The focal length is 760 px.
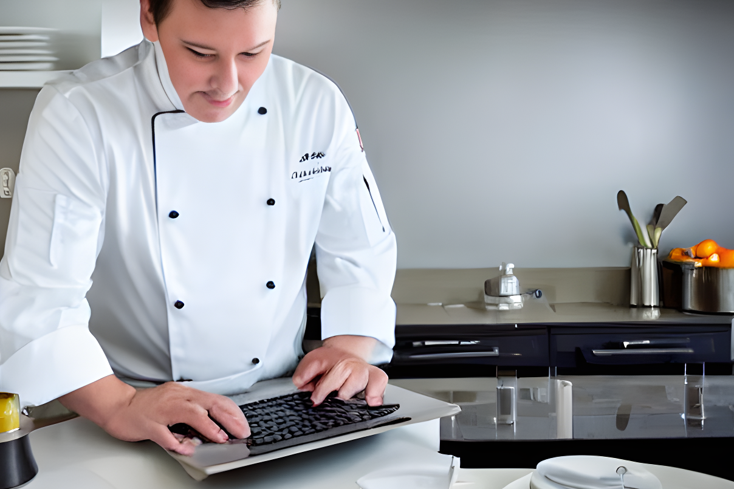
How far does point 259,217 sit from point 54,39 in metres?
1.57

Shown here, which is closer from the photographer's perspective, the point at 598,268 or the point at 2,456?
the point at 2,456

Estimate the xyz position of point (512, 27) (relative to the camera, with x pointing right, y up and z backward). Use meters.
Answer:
(0.59, 0.87, -3.03)

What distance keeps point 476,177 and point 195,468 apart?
7.78 ft

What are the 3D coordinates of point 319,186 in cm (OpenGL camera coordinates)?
(-9, 12, -152)

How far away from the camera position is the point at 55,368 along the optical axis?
1134 millimetres

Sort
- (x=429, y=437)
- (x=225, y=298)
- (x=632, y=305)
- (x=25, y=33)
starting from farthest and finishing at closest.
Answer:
(x=632, y=305)
(x=25, y=33)
(x=225, y=298)
(x=429, y=437)

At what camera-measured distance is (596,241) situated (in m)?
3.11

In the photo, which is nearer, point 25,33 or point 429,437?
point 429,437

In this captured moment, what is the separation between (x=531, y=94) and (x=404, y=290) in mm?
948

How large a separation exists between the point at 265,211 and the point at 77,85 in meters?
0.40

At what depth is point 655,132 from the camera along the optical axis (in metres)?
3.08

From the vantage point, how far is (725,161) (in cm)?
310

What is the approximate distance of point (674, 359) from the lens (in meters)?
2.59

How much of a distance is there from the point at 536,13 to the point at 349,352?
2135mm

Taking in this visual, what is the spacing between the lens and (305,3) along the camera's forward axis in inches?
118

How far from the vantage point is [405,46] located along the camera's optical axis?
303cm

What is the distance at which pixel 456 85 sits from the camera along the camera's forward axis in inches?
120

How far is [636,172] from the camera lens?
3092 mm

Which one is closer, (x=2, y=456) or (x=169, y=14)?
(x=2, y=456)

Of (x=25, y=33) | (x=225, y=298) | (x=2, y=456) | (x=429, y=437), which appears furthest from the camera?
(x=25, y=33)

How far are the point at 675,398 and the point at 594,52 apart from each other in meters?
2.04

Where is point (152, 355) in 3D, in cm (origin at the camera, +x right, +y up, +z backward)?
(-43, -22, -151)
